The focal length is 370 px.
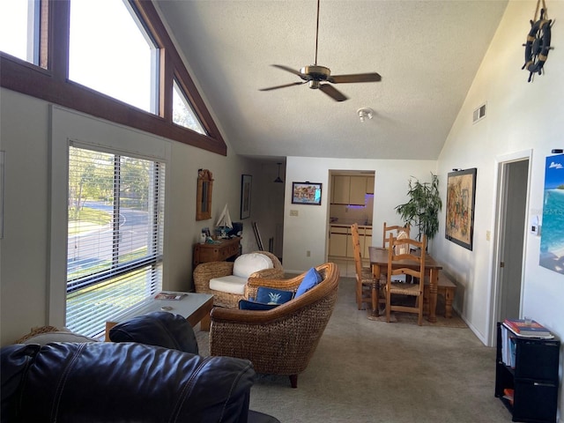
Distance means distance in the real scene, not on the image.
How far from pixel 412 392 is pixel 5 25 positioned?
152 inches

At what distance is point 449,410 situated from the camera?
8.86 feet

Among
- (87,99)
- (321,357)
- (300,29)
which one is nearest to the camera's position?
(87,99)

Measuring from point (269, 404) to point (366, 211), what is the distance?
22.3 feet

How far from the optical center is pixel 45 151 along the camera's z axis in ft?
8.36

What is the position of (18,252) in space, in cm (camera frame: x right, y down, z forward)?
(-170, 26, 238)

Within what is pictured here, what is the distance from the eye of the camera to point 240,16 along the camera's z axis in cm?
407

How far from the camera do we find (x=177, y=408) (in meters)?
1.03

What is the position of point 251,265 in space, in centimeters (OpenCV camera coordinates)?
(-40, 71, 484)

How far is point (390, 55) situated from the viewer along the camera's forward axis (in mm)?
4383

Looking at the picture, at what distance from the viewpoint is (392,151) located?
647cm

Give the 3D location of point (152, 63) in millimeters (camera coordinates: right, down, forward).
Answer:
(-1485, -1696, 4207)

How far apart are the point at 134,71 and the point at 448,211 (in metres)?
4.62

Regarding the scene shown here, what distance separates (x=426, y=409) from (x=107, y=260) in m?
2.93

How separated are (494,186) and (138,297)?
393 centimetres

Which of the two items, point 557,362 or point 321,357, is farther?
point 321,357

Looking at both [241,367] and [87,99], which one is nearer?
[241,367]

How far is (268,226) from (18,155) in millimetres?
6873

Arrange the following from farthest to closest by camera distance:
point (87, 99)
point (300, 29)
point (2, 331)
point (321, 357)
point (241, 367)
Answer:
point (300, 29), point (321, 357), point (87, 99), point (2, 331), point (241, 367)

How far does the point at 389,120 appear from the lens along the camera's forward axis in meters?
5.60

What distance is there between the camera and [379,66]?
4559 millimetres

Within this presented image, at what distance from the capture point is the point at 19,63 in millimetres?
2328
